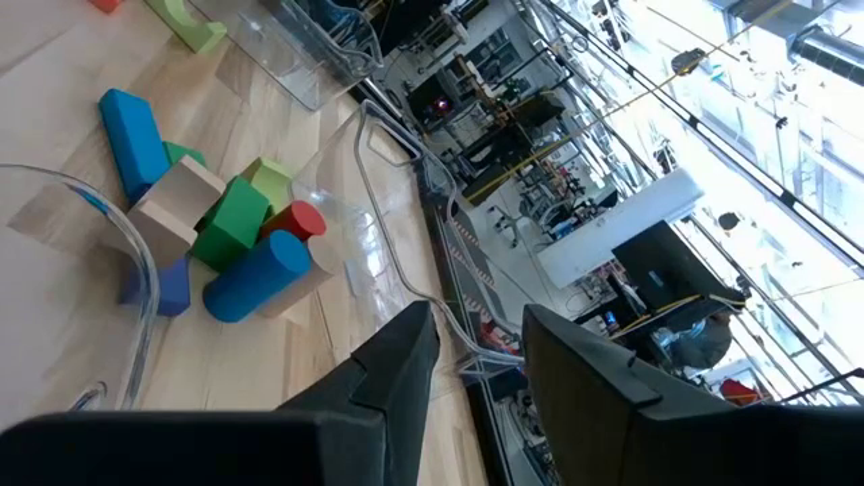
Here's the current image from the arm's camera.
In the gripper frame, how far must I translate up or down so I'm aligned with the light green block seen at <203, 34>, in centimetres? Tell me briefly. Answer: Move the gripper 9.9 centimetres up.
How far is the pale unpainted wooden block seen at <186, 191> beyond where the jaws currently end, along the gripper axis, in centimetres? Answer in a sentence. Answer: Moving straight along its axis, the tool tip reaches the level of the pale unpainted wooden block seen at <186, 191> after 14.6 centimetres.
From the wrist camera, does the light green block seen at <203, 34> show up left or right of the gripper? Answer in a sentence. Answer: From the hand's current position, the light green block seen at <203, 34> is to the left.
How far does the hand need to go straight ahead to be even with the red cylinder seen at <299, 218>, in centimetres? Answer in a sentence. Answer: The axial distance from the jaws to the red cylinder seen at <299, 218> is 17.7 centimetres.
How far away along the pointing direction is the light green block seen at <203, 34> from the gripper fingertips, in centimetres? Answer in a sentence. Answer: Moving straight along its axis, the tool tip reaches the level of the light green block seen at <203, 34> after 34.7 centimetres.
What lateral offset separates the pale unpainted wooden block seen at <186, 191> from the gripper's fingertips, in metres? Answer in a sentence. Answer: Lining my fingers up with the pale unpainted wooden block seen at <186, 191> takes a sideways move of 0.156 metres left.
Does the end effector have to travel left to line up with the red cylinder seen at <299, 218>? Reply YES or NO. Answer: YES
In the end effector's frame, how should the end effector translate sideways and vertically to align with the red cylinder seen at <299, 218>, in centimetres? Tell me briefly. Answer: You'd move 10.4 centimetres left and 2.7 centimetres down.
